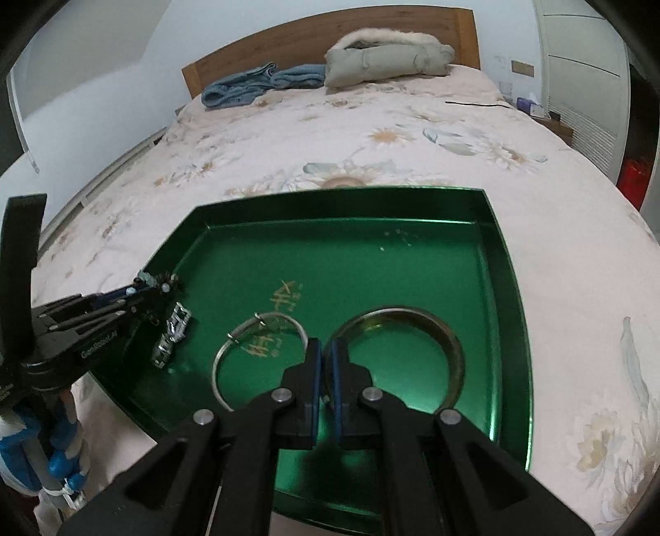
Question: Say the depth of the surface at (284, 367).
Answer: 14.3 cm

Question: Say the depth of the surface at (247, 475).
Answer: 4.4 cm

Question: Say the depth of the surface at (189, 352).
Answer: 16.3 cm

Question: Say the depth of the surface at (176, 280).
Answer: 21.2 cm

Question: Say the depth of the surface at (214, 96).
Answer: 98.1 cm

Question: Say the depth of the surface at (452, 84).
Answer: 64.7 cm

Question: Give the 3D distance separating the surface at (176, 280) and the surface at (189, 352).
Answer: 8.3 cm

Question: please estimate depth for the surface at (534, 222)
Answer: 17.4 cm

